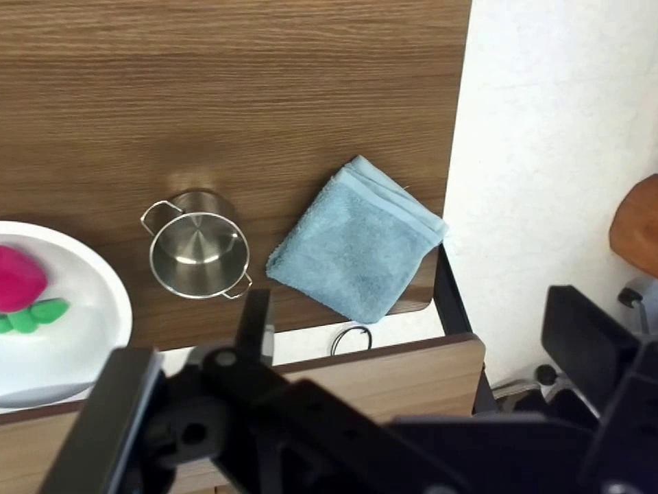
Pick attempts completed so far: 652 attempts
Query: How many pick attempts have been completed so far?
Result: So far, 652 pick attempts have been completed.
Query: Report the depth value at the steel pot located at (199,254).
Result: The range from the camera to the steel pot located at (199,254) is 22.2 inches.
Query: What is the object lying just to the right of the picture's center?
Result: It is a folded light blue towel.
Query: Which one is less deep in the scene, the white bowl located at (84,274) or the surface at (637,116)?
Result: The white bowl located at (84,274) and the surface at (637,116) differ in depth, and the closer of them is the white bowl located at (84,274).
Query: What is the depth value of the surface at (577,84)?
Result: Along the camera's viewing axis, the surface at (577,84) is 56.9 inches out.
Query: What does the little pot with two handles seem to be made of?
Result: It seems to be made of shiny metal, likely stainless steel.
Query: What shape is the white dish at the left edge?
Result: The white dish looks round.
